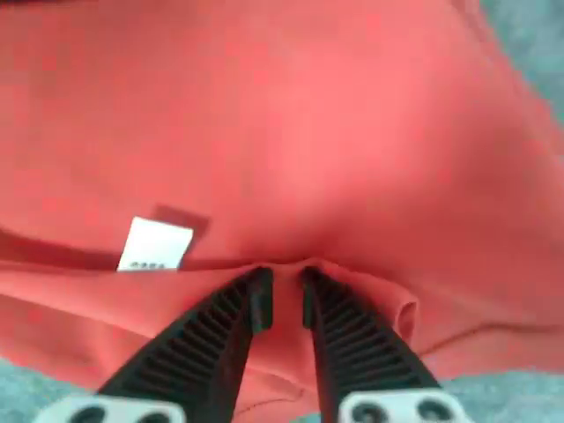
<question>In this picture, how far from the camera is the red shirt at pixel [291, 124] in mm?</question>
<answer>About 113 millimetres.</answer>
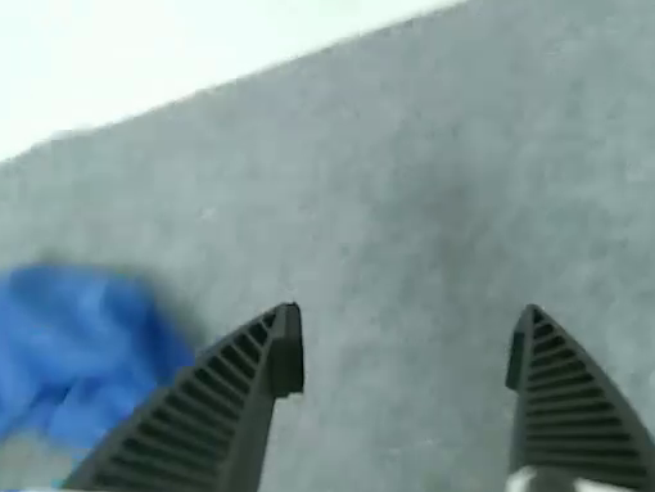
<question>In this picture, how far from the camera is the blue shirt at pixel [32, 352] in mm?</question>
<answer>About 308 millimetres.</answer>
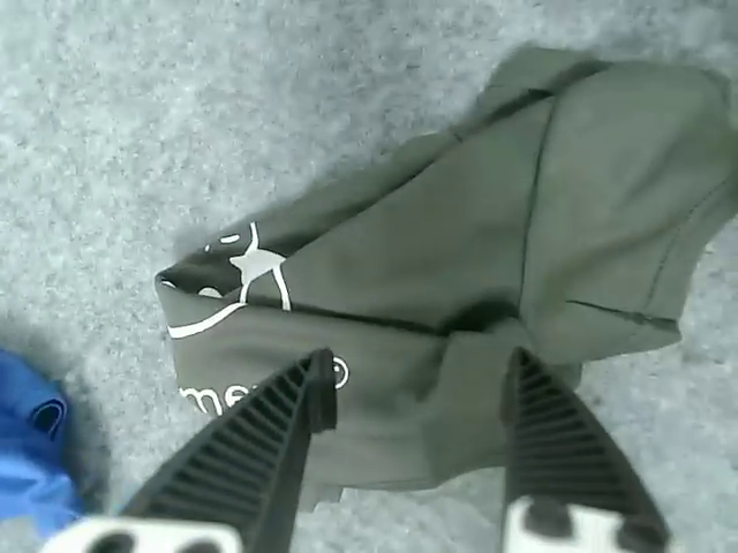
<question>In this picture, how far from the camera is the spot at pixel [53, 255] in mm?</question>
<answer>About 265 millimetres.</answer>
